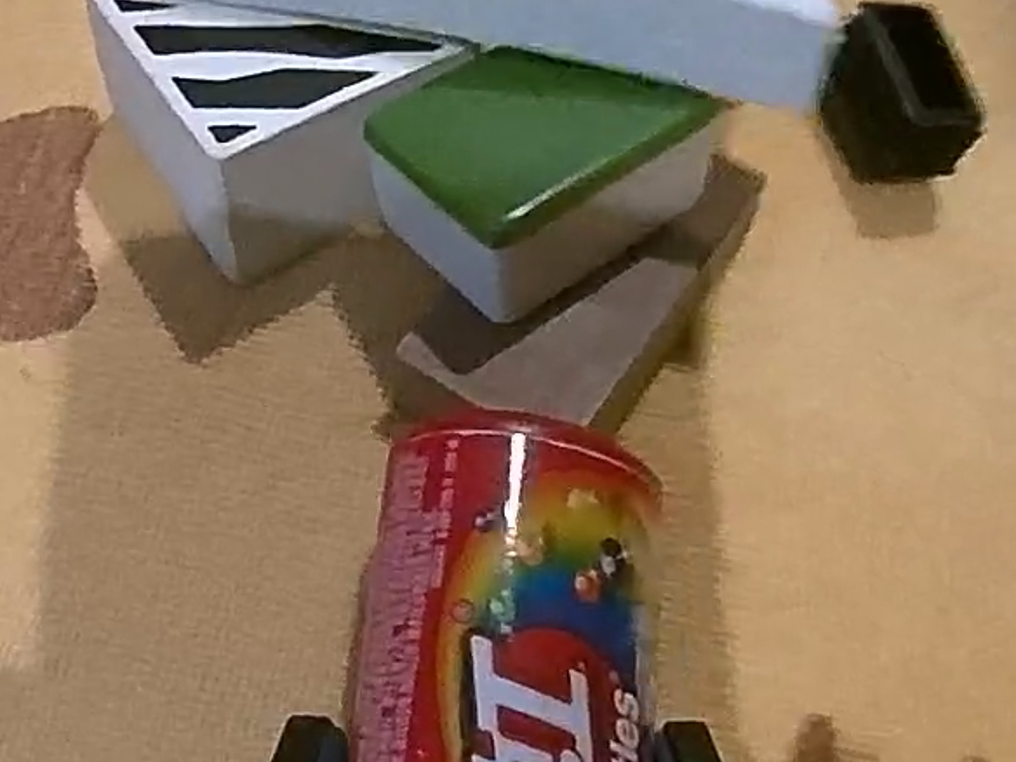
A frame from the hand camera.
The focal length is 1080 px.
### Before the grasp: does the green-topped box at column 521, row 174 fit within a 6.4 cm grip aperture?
yes

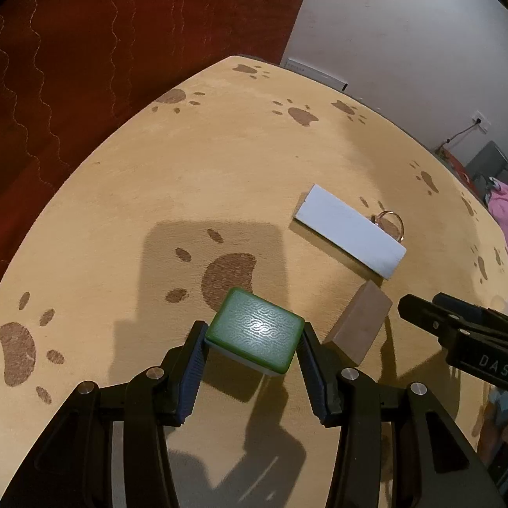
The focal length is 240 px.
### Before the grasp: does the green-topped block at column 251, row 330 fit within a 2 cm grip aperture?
no

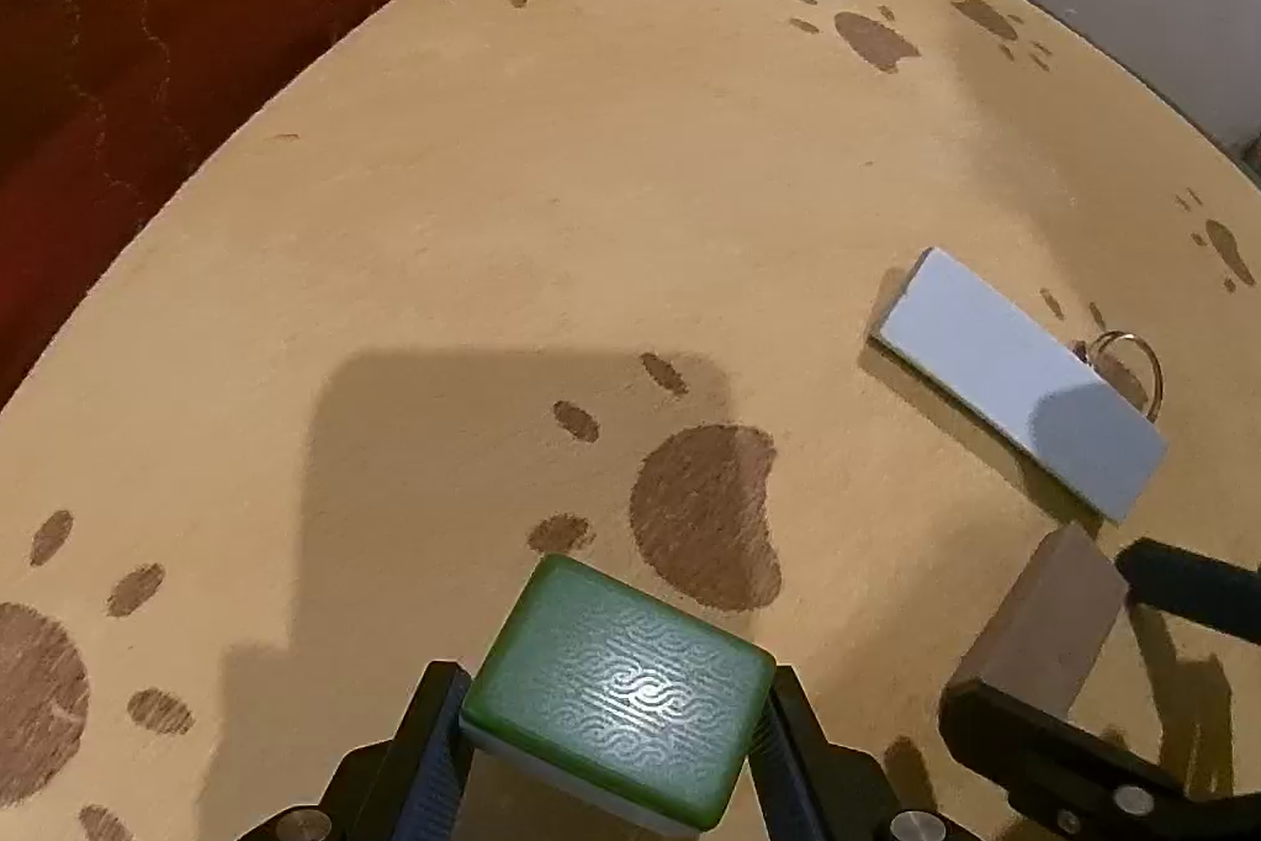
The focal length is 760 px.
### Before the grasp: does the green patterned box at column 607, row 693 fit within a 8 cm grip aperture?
yes

